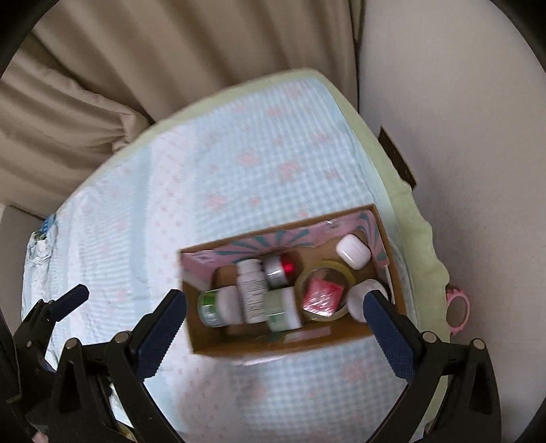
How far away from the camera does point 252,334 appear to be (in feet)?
1.111

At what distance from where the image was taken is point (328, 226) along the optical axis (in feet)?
0.975

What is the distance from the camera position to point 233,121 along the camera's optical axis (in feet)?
1.654

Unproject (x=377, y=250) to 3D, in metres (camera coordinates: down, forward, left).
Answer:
(0.029, 0.289, -0.158)

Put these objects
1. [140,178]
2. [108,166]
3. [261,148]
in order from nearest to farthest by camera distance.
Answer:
1. [261,148]
2. [140,178]
3. [108,166]

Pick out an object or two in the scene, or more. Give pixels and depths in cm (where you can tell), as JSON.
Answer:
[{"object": "red packet", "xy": [320, 294], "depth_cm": 25.2}, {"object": "white case", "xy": [353, 252], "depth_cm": 32.7}, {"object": "pale wall", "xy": [460, 102]}, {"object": "green-labelled jar", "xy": [212, 306], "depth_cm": 30.7}, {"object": "pink ring", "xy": [457, 312]}, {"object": "white bottle", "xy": [251, 290], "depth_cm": 32.5}]

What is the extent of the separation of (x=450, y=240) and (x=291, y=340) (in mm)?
491

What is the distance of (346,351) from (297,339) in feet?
0.364

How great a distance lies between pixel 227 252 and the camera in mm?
334

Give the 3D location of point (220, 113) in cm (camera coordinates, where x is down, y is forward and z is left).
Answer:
(-34.9, 52.6, 15.6)

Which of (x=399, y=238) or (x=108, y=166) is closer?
(x=399, y=238)

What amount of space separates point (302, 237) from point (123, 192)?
61.1 cm

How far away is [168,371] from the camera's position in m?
0.361

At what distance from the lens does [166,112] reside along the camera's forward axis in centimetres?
63.6

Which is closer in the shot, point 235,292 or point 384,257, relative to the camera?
point 384,257

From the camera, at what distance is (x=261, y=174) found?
1.417 feet

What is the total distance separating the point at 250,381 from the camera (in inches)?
12.42

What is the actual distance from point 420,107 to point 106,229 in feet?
3.244
